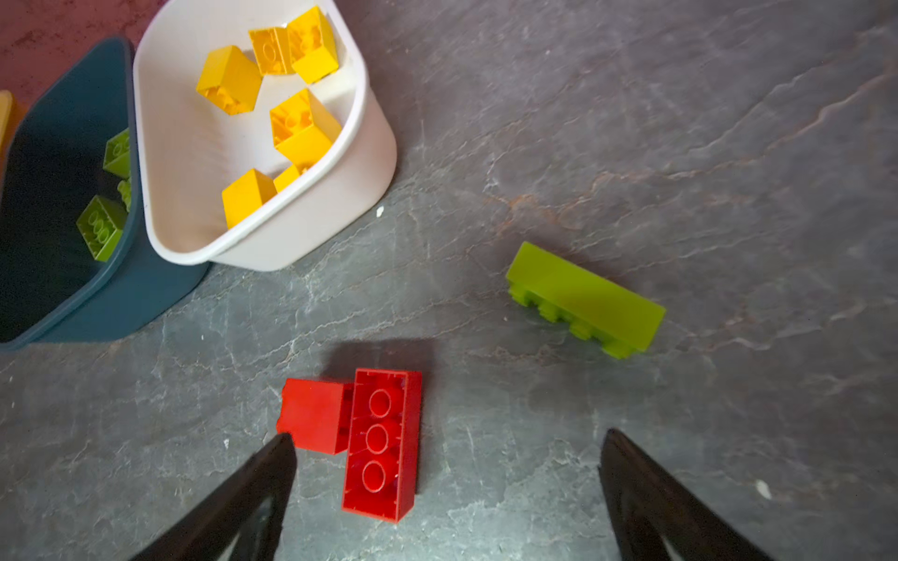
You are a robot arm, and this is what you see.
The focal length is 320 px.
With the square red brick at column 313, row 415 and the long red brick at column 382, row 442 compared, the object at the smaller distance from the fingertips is the long red brick.
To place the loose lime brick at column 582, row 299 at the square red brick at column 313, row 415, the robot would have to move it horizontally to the left in the image.
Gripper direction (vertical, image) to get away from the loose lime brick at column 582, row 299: down.
